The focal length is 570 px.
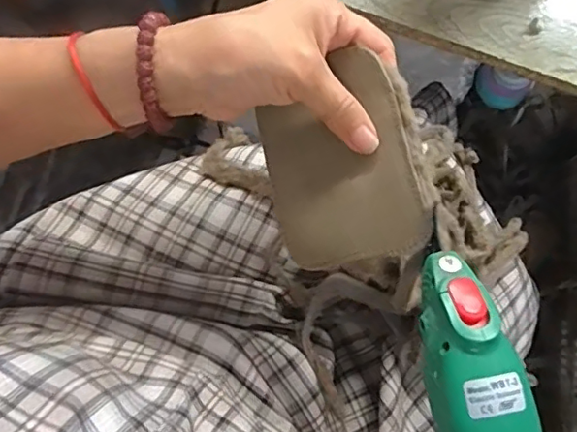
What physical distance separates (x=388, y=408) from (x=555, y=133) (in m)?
0.702

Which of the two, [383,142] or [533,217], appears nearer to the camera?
[383,142]

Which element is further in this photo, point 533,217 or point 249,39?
point 533,217

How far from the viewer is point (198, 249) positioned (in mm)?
415

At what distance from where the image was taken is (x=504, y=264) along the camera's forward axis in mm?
450

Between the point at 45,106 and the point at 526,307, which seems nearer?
the point at 45,106

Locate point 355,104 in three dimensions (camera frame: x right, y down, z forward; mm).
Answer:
(35, -58, 286)

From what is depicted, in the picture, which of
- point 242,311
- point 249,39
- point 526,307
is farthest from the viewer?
point 526,307

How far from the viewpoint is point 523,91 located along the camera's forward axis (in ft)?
2.595

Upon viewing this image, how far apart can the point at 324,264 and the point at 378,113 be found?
89 mm

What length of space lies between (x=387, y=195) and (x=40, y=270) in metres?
0.242

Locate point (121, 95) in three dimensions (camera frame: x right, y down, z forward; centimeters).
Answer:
(-8.3, -6.2, 28.9)

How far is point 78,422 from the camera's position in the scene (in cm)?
22.5

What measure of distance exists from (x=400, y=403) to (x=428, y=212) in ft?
0.638

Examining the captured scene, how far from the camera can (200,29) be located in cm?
27.0

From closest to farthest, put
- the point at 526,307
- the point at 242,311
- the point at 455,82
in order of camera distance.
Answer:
the point at 242,311 < the point at 526,307 < the point at 455,82

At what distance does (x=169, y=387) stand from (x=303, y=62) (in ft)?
0.596

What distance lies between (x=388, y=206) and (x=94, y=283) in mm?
215

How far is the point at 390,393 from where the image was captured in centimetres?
40.9

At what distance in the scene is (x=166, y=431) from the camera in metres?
0.269

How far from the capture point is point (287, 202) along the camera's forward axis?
0.326 metres

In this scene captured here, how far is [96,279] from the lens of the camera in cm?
39.4

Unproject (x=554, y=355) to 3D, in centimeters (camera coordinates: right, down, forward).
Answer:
(40.9, 21.3, 85.5)
